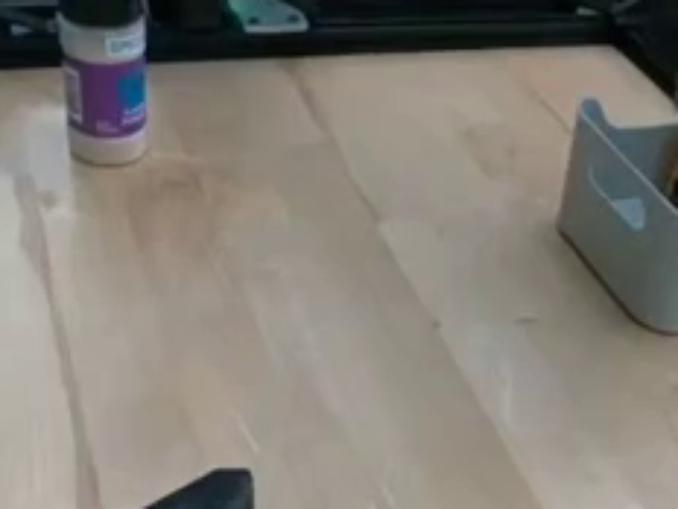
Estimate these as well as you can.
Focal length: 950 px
distance from camera to pixel x=121, y=399, in cm? Just the number.
45.5
What's the distance from my viewpoint to pixel x=381, y=326, in cm? Just the number.
51.4
Pixel x=170, y=54: less than 50 cm from camera? Yes or no?
No
